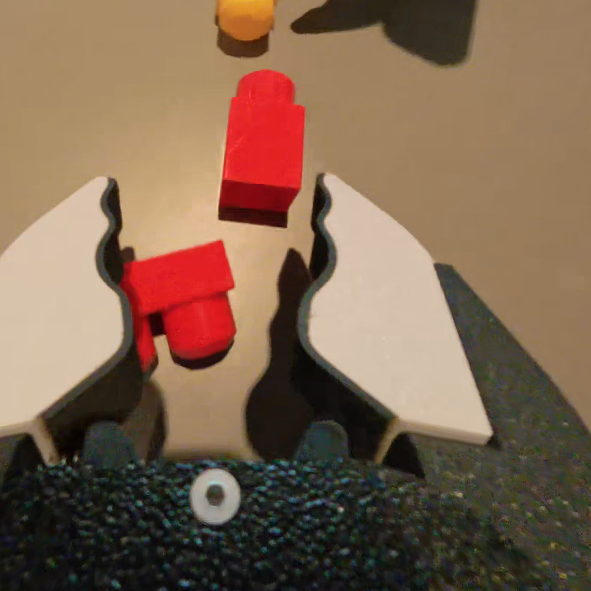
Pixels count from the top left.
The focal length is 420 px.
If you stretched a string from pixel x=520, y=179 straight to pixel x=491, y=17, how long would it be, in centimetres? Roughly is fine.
10 cm
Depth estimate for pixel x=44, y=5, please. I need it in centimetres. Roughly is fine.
17 cm
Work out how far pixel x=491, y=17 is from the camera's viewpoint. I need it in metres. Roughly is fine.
0.23 m
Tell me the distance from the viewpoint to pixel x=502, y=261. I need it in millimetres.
212 mm
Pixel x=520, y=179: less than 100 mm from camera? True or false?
False
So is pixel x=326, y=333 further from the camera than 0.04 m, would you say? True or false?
True
